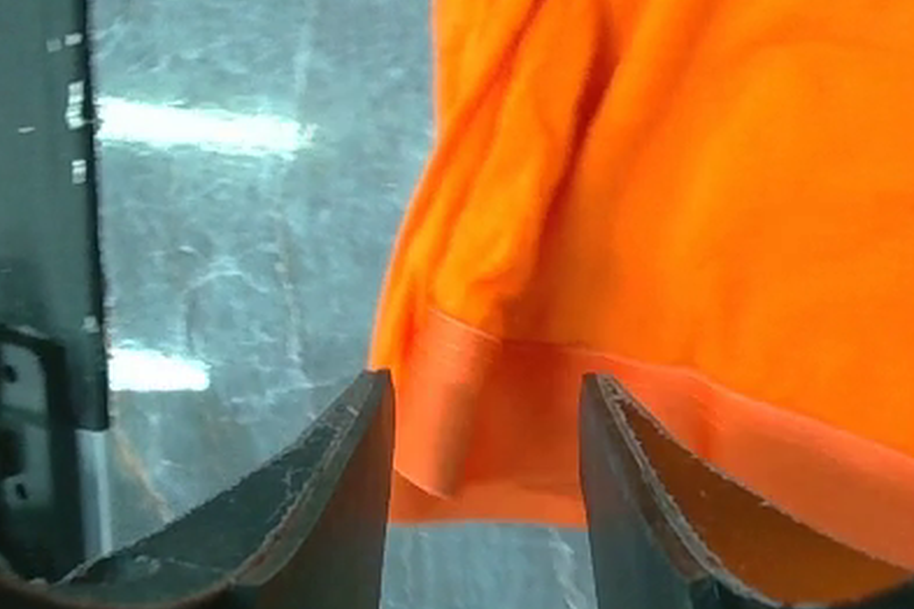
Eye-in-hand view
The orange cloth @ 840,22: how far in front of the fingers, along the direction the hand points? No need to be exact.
Around 5 cm forward.
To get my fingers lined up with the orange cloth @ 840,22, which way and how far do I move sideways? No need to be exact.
From here, 6 cm to the right.
